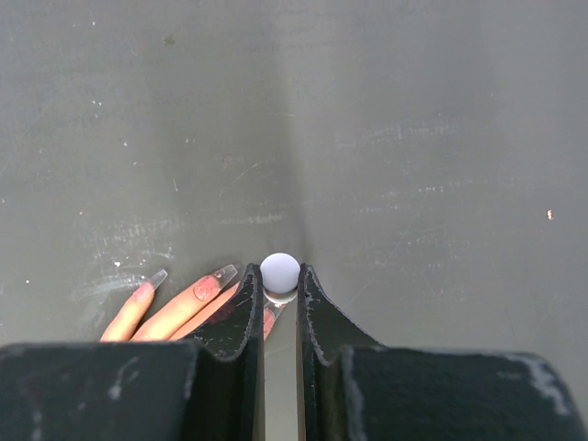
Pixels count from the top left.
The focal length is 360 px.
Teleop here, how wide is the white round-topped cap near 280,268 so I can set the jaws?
1.3 cm
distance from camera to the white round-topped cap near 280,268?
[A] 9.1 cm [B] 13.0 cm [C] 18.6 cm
B
